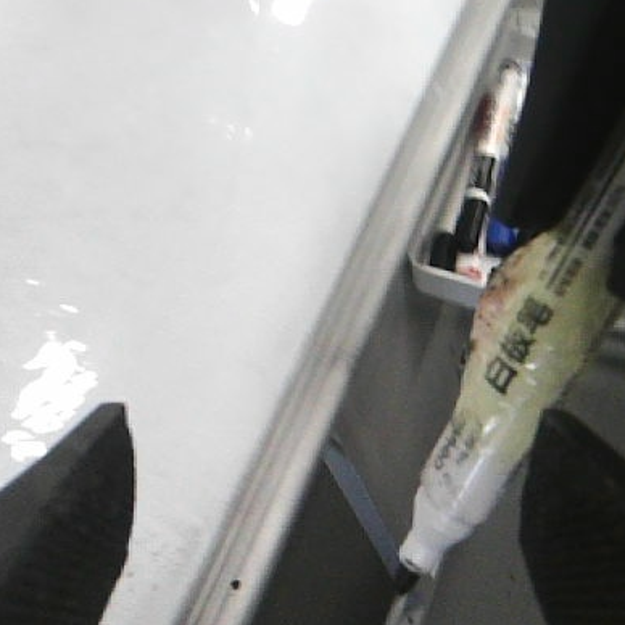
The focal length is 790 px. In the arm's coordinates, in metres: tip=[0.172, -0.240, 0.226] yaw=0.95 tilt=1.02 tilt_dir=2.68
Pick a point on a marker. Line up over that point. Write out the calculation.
Marker: at (524, 350)
Where the gripper would land: (389, 571)
Gap right in the picture ≈ 0.031 m
Gap up in the picture ≈ 0.022 m
Picture right, in the arm's axes = (cos(yaw), sin(yaw)) = (cos(0.95), sin(0.95)) = (0.582, 0.813)
Picture up, in the arm's axes = (-sin(yaw), cos(yaw)) = (-0.813, 0.582)
Move = gap right × picture right + gap up × picture up = 0.031 × (0.582, 0.813) + 0.022 × (-0.813, 0.582) = (0.000, 0.038) m
New position = tip + move = (0.172, -0.240) + (0.000, 0.038) = (0.172, -0.202) m
Distance to move = √(0.000² + 0.038²) = 0.038 m
Lined up before the move (within 0.02 m)? 0.038 ≥ 0.02, so no
